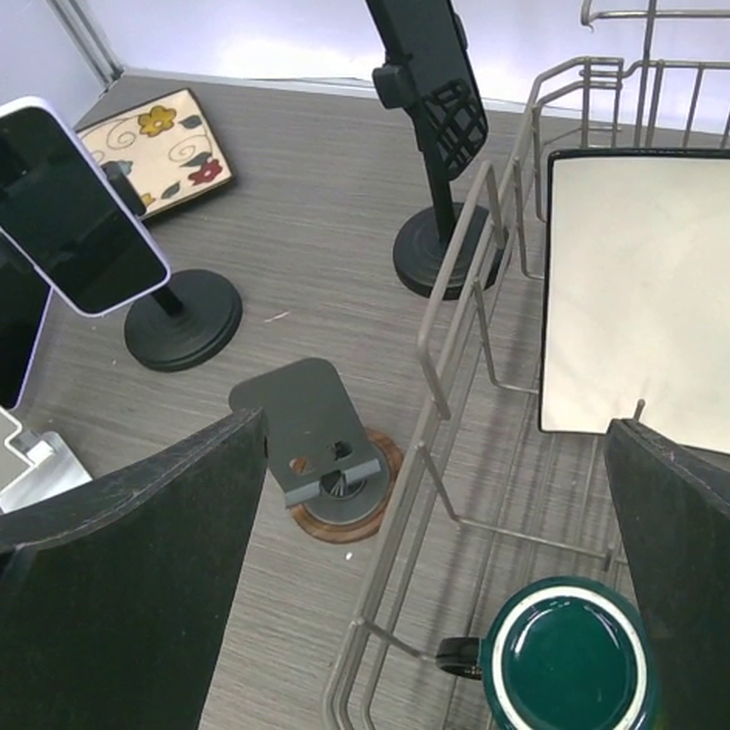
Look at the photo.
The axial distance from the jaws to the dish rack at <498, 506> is 11.9 centimeters.
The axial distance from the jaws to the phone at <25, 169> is 24.4 centimeters.
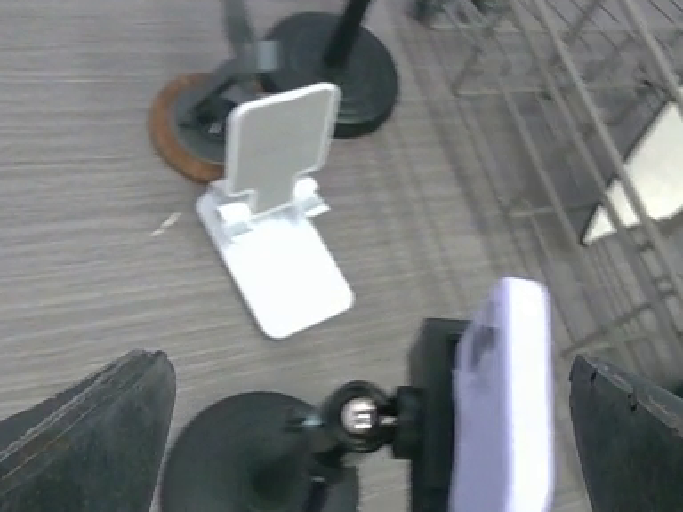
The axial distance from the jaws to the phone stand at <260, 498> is 7.4 centimeters.
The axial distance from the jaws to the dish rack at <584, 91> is 25.4 centimeters.
